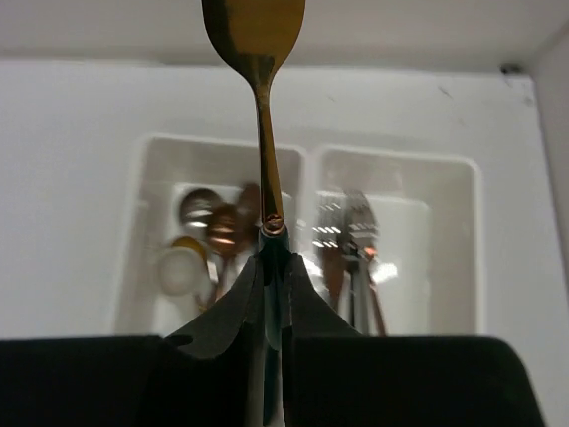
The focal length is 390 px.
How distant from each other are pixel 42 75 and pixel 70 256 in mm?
207

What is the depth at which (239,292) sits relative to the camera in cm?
10.4

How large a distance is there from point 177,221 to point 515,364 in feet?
1.258

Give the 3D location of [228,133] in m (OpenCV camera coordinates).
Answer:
(-0.060, -0.085, 0.423)

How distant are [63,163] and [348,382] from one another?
1.480 ft

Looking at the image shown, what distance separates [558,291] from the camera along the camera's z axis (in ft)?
1.301

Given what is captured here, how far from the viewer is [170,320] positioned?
375 millimetres

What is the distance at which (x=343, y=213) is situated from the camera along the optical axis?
1.272 feet

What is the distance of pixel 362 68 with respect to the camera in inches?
17.85

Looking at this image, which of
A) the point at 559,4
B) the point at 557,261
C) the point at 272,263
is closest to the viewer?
the point at 272,263

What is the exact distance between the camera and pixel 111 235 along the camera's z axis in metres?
0.395

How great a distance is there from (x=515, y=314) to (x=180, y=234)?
346 mm

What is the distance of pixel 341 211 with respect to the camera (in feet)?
1.276

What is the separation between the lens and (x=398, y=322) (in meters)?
0.379

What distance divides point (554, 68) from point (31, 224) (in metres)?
0.575

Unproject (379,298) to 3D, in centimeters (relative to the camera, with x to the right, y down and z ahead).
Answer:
(9.3, 8.3, 38.5)

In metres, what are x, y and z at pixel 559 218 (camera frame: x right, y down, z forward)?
(0.294, 0.005, 0.410)

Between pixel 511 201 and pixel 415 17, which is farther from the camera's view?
pixel 511 201

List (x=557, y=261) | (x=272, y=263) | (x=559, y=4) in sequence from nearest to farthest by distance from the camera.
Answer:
1. (x=272, y=263)
2. (x=559, y=4)
3. (x=557, y=261)

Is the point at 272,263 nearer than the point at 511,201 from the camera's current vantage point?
Yes

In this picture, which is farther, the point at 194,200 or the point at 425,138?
the point at 425,138

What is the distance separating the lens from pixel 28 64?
0.436m

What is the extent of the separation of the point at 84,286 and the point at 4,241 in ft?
0.307
